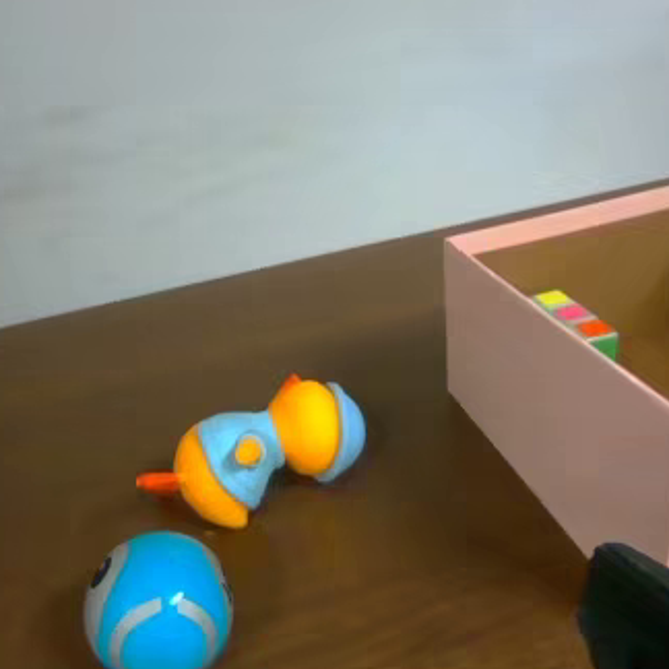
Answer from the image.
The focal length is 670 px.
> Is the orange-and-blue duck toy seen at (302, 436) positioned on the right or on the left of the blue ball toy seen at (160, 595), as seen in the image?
Right
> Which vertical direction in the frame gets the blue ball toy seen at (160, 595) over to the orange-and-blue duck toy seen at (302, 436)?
Up
